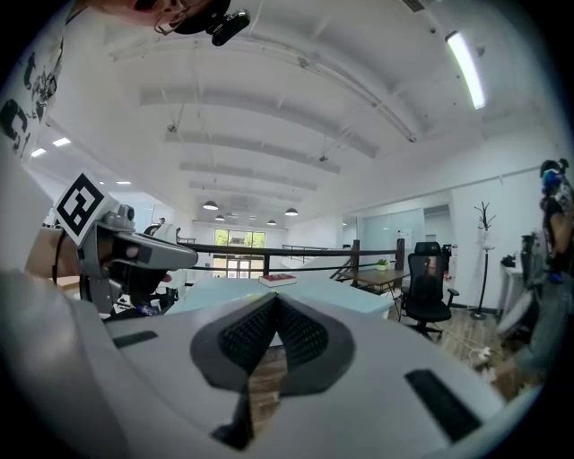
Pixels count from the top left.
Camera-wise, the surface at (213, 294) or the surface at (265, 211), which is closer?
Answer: The surface at (213, 294).
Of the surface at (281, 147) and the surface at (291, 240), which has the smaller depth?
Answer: The surface at (281, 147).
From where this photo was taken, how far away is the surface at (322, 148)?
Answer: 11.2 ft.
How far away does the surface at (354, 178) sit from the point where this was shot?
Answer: 13.1 ft.
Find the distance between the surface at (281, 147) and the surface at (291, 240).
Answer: 14.0 ft.
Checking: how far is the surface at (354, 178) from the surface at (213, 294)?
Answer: 15.7 ft.
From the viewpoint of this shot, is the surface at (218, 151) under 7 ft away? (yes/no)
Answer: No.
